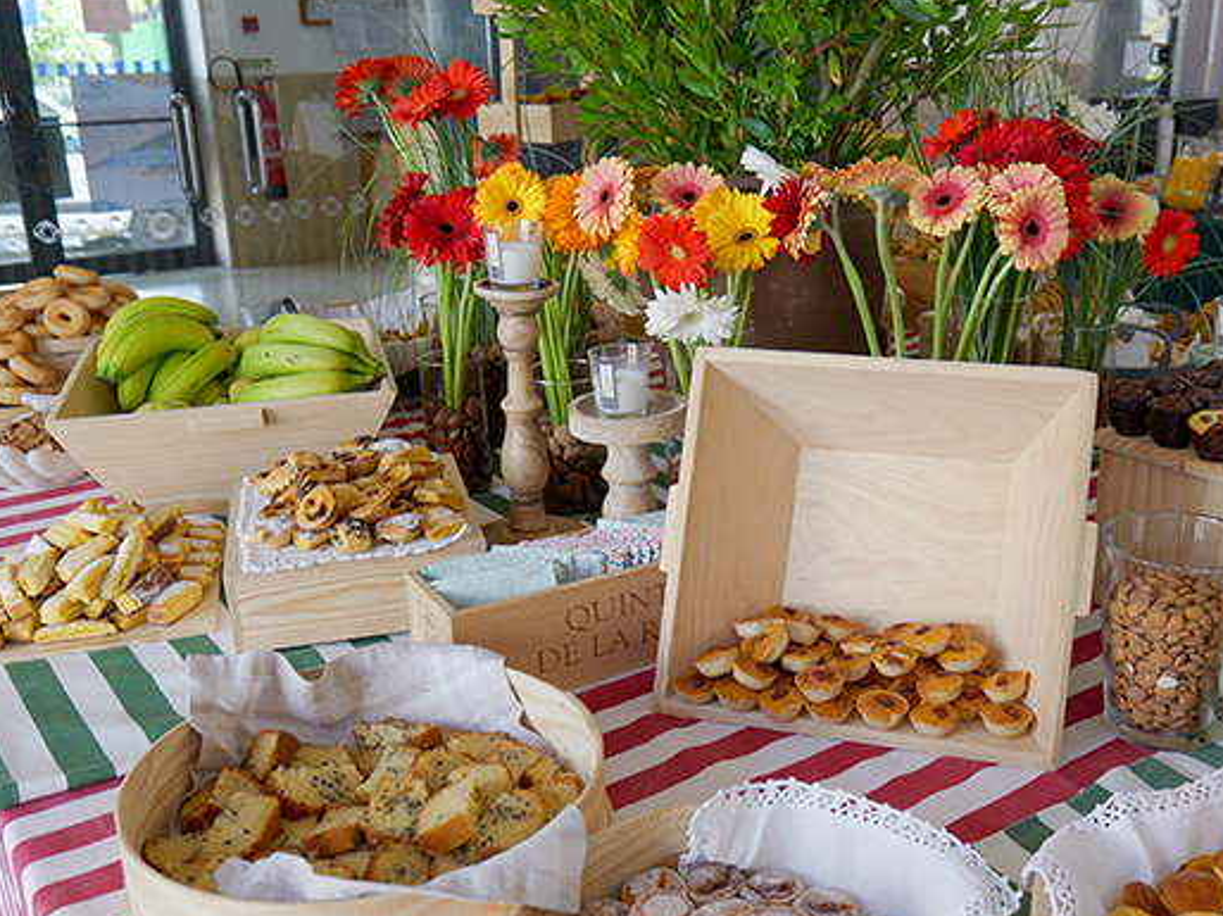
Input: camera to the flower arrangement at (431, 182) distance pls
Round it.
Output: approximately 76 inches
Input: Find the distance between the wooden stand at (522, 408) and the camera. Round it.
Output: approximately 68 inches
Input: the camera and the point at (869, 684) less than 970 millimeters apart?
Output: no
